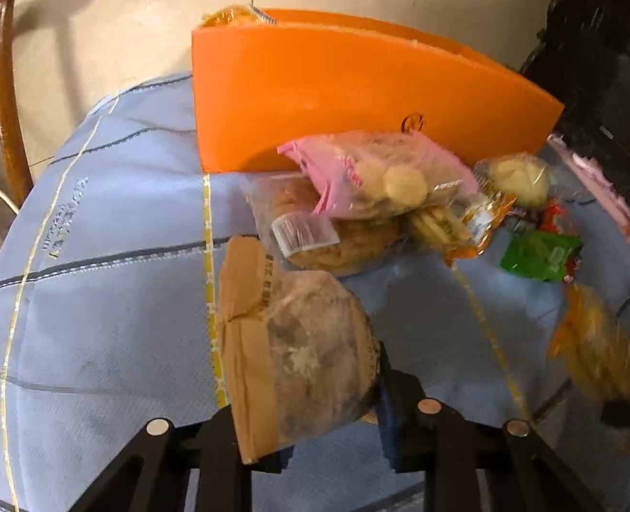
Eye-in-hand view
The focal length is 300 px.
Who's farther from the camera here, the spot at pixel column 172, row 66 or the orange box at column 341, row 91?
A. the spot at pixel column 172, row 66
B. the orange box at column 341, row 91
A
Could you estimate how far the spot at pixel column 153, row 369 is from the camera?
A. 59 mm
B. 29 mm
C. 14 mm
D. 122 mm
D
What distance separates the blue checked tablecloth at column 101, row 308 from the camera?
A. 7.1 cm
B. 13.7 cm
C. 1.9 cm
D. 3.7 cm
B
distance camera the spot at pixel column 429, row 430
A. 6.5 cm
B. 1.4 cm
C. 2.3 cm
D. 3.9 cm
A
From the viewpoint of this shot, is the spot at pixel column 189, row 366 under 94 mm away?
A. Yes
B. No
B
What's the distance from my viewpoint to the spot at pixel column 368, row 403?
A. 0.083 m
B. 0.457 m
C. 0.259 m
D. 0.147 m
A
